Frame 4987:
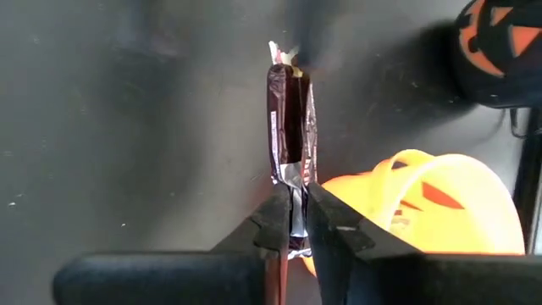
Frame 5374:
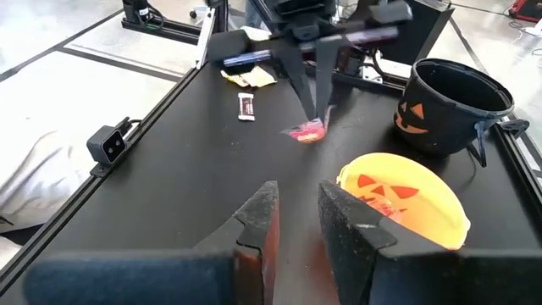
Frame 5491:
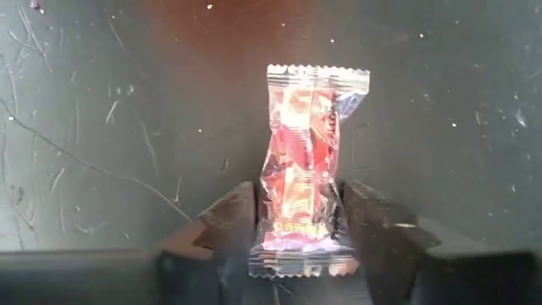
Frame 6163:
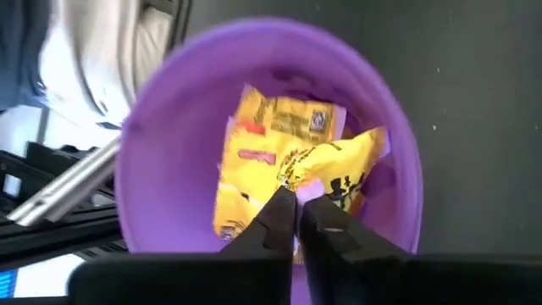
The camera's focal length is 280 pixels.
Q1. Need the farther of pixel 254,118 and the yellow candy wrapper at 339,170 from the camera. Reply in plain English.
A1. Between pixel 254,118 and the yellow candy wrapper at 339,170, the more distant from the lens is pixel 254,118.

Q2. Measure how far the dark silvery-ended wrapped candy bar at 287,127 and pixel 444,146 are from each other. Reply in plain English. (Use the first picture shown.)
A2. Taking depth into account, the dark silvery-ended wrapped candy bar at 287,127 and pixel 444,146 are 32.2 cm apart.

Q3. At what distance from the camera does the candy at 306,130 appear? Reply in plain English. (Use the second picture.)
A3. Judging by eye, the candy at 306,130 is 25.0 cm from the camera.

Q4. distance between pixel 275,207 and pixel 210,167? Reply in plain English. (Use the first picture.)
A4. Pixel 275,207 and pixel 210,167 are 15.7 cm apart.

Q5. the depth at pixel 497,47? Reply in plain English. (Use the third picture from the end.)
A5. The camera sees pixel 497,47 at a depth of 327.7 cm.

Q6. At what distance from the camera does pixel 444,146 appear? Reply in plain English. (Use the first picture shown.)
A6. Looking through the camera, pixel 444,146 is about 35.0 cm away.

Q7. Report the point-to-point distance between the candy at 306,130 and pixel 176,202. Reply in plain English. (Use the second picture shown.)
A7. The Euclidean distance from the candy at 306,130 to pixel 176,202 measures 25.3 cm.

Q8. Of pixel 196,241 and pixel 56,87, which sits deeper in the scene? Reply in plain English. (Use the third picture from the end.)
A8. Checking pixel 196,241 against pixel 56,87, the farther from the camera turns out to be pixel 56,87.

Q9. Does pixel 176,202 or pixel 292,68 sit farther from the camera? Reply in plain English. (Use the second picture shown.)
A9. Of pixel 176,202 and pixel 292,68, the more distant from the viewpoint is pixel 176,202.

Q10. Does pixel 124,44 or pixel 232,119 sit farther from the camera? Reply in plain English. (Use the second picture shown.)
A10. Looking at pixel 124,44 and pixel 232,119, the one further back is pixel 124,44.

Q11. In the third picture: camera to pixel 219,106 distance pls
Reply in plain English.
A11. The distance between the camera and pixel 219,106 comes out to 11.1 cm.

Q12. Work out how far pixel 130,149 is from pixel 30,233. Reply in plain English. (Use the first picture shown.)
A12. From pixel 130,149 to pixel 30,233 it is 8.0 cm.

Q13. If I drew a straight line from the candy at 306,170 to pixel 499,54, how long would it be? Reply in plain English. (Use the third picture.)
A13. In the real scene, the candy at 306,170 and pixel 499,54 are separated by 9.6 cm, point to point.

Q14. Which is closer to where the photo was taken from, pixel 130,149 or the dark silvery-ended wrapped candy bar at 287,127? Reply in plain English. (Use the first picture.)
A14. Comparing pixel 130,149 and the dark silvery-ended wrapped candy bar at 287,127, the smaller distance from the camera belongs to the dark silvery-ended wrapped candy bar at 287,127.

